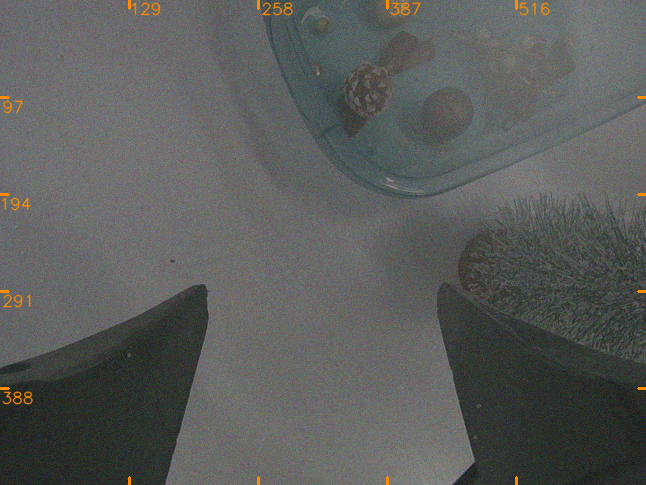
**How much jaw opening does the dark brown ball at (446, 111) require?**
0.047 metres

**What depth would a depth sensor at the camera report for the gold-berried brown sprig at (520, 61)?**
0.380 metres

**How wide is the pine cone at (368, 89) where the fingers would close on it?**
0.044 metres

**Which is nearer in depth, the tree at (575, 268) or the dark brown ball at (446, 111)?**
the tree

